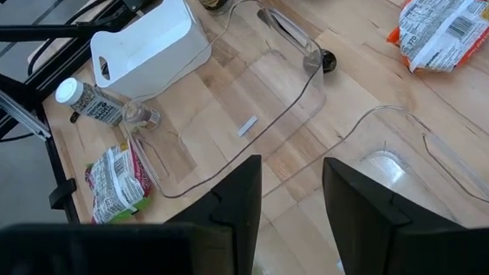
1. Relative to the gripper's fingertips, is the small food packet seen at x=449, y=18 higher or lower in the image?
Higher.
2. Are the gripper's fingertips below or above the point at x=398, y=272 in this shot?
Above.
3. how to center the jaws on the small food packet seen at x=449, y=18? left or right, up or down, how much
Right 220 mm, up 53 mm.
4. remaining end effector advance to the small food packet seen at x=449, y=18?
281 mm.
